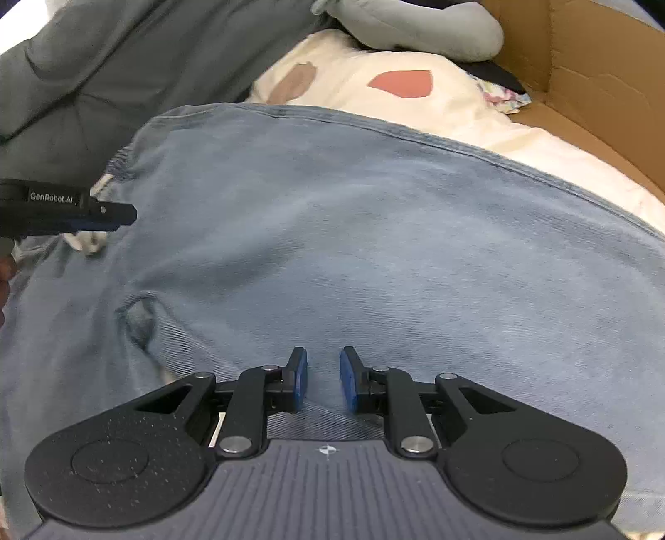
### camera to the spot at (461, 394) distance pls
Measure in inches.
3.0 inches

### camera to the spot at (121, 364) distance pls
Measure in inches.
6.6 inches

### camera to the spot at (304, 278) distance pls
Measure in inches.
7.0 inches

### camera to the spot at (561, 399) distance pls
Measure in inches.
4.2 inches

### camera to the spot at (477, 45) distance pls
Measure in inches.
11.6 inches

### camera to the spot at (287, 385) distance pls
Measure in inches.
3.6 inches

